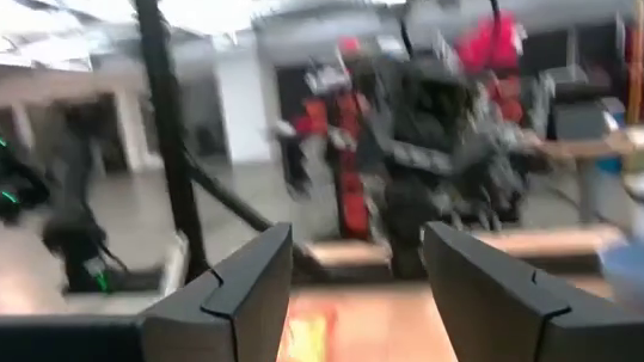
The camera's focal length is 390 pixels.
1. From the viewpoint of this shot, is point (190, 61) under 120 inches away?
No
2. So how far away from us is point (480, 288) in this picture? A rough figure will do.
8 centimeters
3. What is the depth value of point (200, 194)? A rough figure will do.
67 centimeters
